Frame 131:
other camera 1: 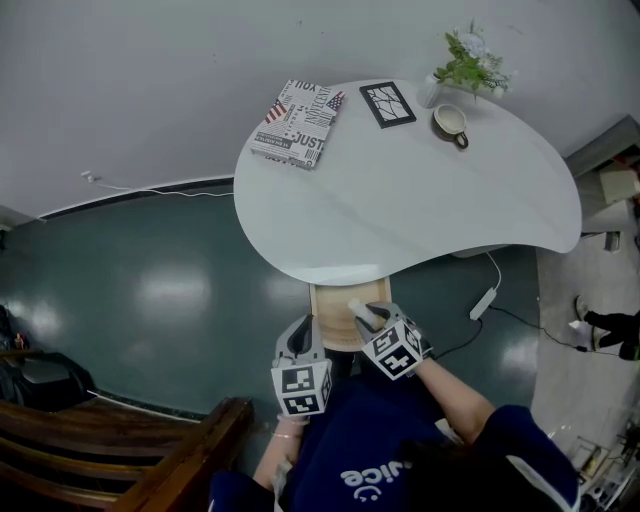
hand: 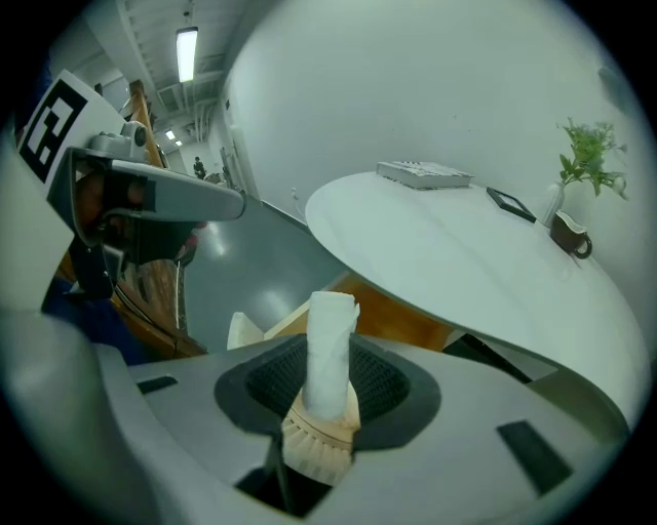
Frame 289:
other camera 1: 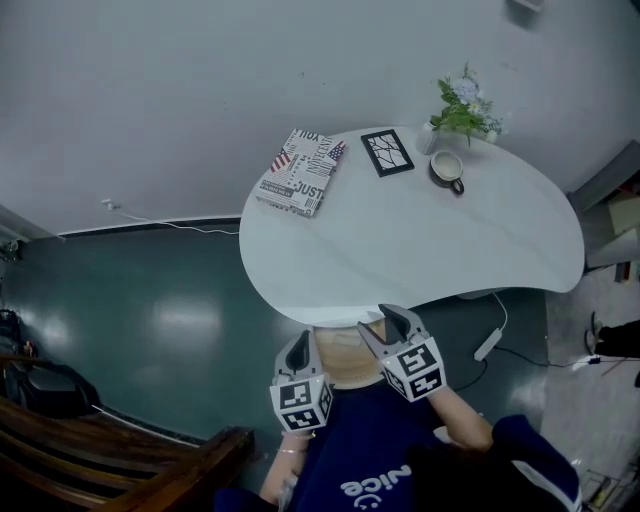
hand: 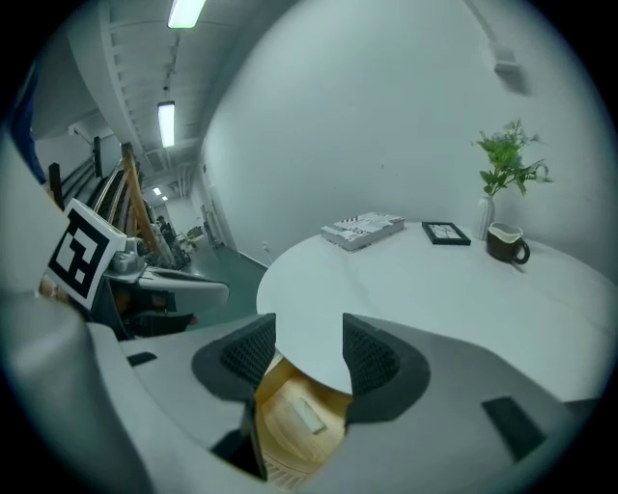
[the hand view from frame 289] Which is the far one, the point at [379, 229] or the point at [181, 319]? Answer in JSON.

{"value": "point at [379, 229]"}

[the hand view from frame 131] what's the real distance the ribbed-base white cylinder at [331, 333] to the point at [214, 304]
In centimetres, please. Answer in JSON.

{"value_cm": 131.5}

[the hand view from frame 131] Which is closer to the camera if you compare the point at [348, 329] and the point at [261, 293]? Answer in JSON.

{"value": "point at [348, 329]"}

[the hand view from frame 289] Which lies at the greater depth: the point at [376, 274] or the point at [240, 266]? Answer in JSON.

{"value": "point at [240, 266]"}

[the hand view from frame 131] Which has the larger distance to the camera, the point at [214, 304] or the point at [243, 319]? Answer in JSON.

{"value": "point at [214, 304]"}

